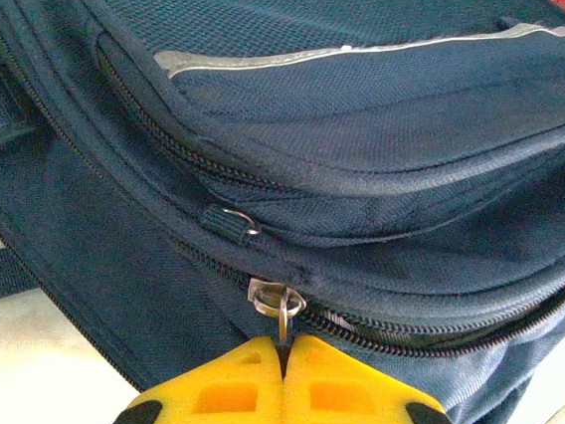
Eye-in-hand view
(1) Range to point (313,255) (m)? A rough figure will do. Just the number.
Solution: 0.08
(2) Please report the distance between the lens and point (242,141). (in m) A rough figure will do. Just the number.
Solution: 0.08
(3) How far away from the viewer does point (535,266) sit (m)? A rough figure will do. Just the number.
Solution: 0.10
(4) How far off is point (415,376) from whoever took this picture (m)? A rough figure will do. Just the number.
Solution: 0.10
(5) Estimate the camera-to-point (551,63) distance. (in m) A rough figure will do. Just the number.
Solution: 0.15
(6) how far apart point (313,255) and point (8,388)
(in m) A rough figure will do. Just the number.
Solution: 0.19
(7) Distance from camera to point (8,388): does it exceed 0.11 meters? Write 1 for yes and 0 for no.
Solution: 1
